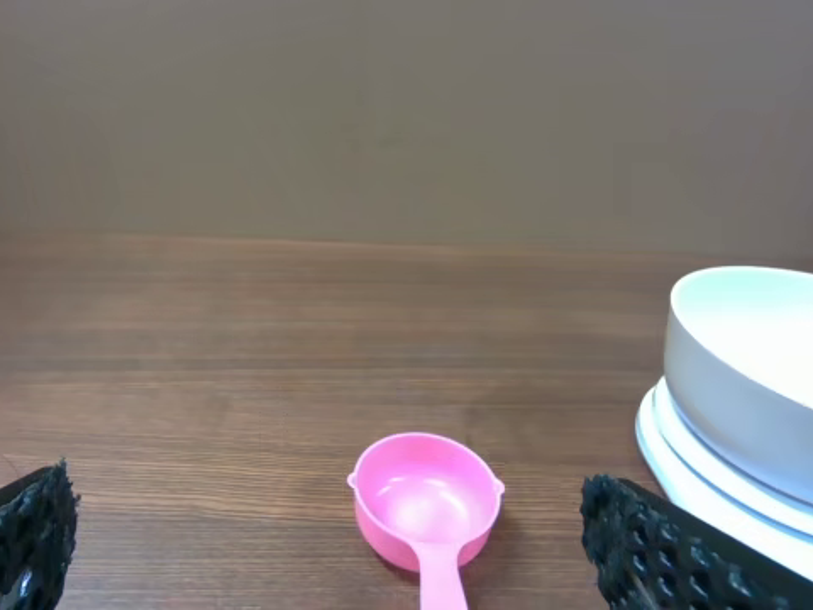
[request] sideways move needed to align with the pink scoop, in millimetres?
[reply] Right by 45 mm.
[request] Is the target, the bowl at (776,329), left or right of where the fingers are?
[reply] Right.
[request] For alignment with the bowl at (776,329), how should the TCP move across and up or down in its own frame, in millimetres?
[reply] Right by 280 mm, down by 96 mm.
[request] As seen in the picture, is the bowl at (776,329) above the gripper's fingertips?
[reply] Yes.
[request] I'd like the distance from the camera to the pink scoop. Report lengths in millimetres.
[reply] 310 mm.
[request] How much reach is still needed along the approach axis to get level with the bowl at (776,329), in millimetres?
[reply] 239 mm.
